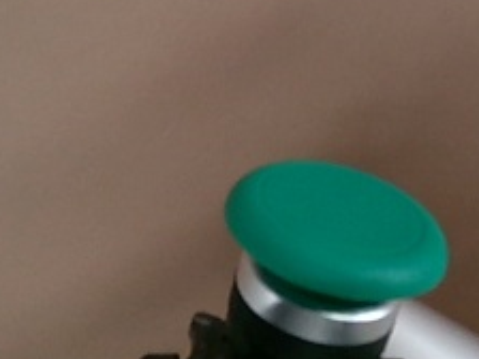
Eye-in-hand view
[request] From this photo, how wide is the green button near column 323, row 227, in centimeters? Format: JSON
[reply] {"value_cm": 4.0}
